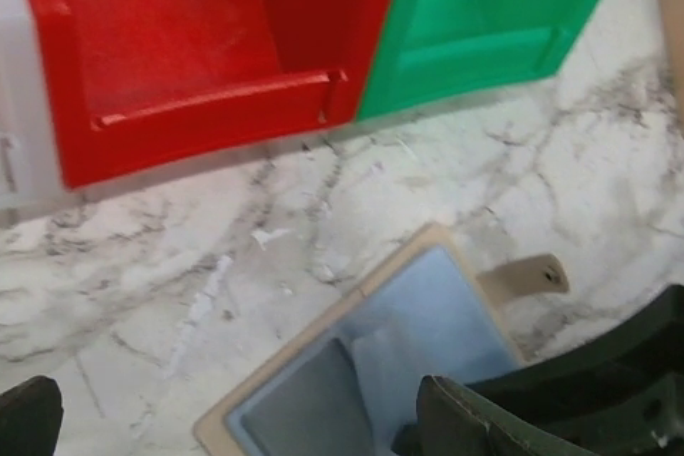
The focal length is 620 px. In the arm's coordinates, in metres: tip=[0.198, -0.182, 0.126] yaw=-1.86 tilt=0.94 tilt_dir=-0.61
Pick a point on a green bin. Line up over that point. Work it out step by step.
Green bin: pixel (485, 19)
Going straight down, the gripper lands at: (138, 358)
Offset right in the picture ~ 0.171 m
Offset up in the picture ~ 0.168 m
Picture right, in the arm's axes = (cos(yaw), sin(yaw)) = (cos(-1.86), sin(-1.86)) = (-0.285, -0.958)
Picture up, in the arm's axes = (-sin(yaw), cos(yaw)) = (0.958, -0.285)
Move = offset right * picture right + offset up * picture up = 0.171 * (-0.285, -0.958) + 0.168 * (0.958, -0.285) = (0.112, -0.212) m
Goal = tip + move = (0.198, -0.182) + (0.112, -0.212) = (0.310, -0.394) m
Distance to move = sqrt(0.112**2 + (-0.212)**2) = 0.240 m
Lined up before the move (within 0.02 m)? 0.240 >= 0.02, so no
